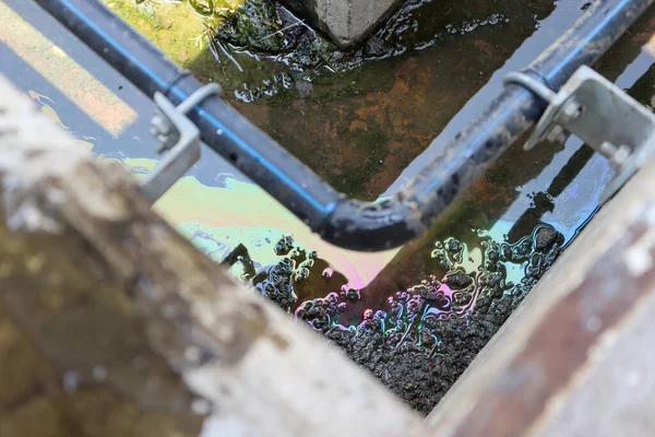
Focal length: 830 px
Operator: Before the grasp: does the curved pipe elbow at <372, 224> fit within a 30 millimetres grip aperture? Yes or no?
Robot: no
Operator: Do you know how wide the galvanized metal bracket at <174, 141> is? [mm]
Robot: 58 millimetres
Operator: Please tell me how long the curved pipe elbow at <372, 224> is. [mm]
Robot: 131 millimetres
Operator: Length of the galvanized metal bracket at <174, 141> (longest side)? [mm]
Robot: 145 millimetres
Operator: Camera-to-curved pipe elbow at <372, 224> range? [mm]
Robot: 951 millimetres
